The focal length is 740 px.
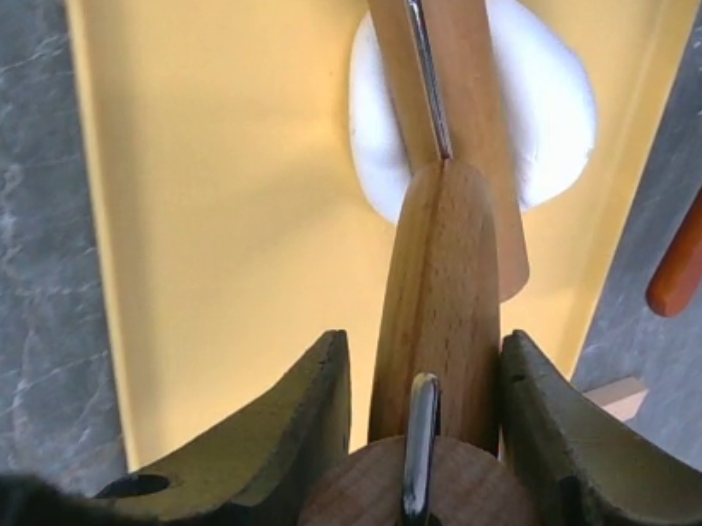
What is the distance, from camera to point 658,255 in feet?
1.263

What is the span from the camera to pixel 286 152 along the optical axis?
22.4 cm

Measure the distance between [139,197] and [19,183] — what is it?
29mm

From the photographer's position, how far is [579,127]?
0.680ft

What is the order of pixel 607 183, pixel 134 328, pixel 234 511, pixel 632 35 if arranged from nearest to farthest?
1. pixel 234 511
2. pixel 134 328
3. pixel 632 35
4. pixel 607 183

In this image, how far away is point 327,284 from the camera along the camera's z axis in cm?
26.4

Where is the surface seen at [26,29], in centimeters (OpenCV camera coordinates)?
(-7.2, -5.2, 17.2)

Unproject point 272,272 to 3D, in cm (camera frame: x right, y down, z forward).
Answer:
(-2.5, 0.3, 24.8)

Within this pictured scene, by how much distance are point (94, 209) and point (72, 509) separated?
170 mm

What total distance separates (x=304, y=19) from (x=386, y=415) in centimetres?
12.6

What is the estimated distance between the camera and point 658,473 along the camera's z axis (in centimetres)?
7.5

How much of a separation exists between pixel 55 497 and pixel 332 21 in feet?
0.602

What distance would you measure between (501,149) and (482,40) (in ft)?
0.096

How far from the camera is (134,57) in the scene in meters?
0.185

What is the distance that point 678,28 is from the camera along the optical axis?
0.281 meters

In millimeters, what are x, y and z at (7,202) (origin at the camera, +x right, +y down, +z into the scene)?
(-84, -15, 192)

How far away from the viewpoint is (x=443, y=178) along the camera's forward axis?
0.165 meters

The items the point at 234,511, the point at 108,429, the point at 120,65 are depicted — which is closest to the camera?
the point at 234,511

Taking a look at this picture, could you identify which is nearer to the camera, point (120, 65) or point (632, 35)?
point (120, 65)

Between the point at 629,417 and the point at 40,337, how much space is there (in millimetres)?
365

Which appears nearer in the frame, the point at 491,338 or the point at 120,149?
the point at 491,338

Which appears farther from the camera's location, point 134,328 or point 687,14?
point 687,14

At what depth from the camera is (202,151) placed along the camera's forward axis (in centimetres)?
20.9
